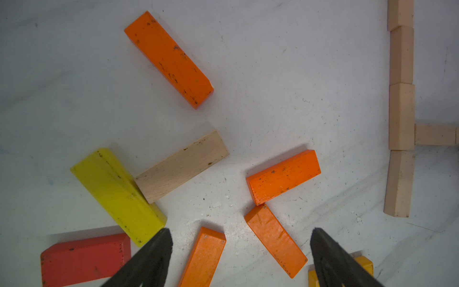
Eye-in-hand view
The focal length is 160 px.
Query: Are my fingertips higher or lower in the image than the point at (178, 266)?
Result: In the image, the fingertips appear higher than the point at (178, 266).
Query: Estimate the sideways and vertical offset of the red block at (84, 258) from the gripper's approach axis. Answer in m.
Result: The gripper should go 0.133 metres to the left and 0.058 metres down.
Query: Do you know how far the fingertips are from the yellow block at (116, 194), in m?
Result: Around 0.119 metres, I'd say.
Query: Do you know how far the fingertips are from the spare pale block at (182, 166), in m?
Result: Around 0.087 metres, I'd say.
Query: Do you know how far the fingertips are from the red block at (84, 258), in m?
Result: Around 0.147 metres, I'd say.
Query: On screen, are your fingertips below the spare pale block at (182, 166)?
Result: Yes.
